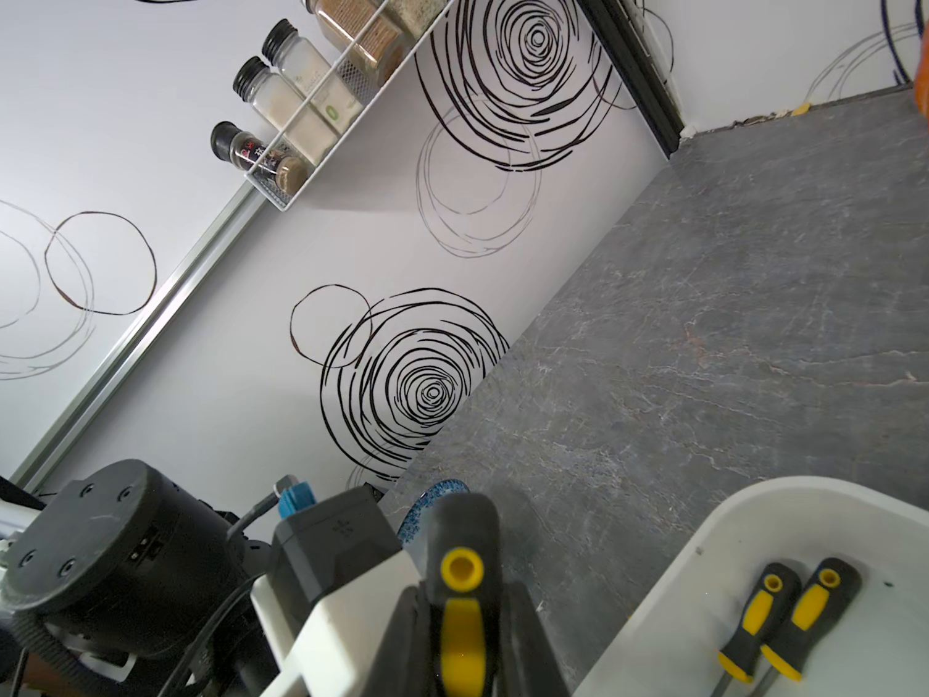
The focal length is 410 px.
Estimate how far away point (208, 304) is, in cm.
55.9
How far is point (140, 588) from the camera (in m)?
0.151
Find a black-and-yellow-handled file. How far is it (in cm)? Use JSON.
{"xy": [833, 584], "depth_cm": 20.7}
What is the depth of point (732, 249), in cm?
41.8
